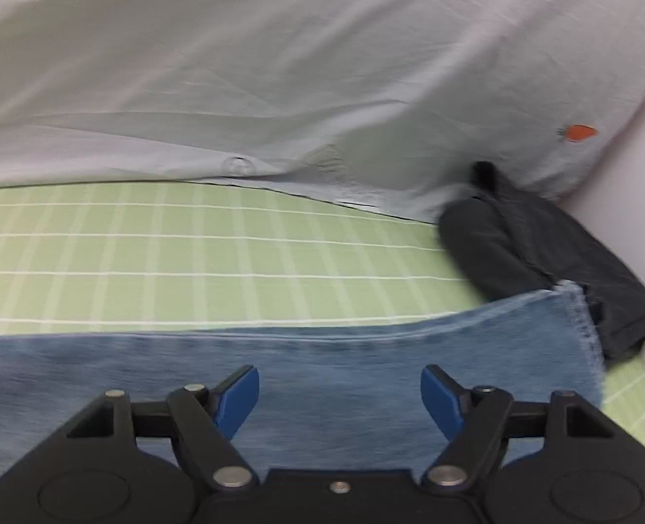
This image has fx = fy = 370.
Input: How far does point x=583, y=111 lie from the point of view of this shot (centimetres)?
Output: 35.8 cm
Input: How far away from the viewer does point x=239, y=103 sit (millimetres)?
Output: 335 mm
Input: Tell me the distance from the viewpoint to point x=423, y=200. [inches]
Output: 17.5 in
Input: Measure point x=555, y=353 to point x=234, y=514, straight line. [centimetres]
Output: 28.4 cm
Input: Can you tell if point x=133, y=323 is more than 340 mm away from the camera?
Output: nope
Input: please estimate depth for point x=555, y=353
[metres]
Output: 0.244 m
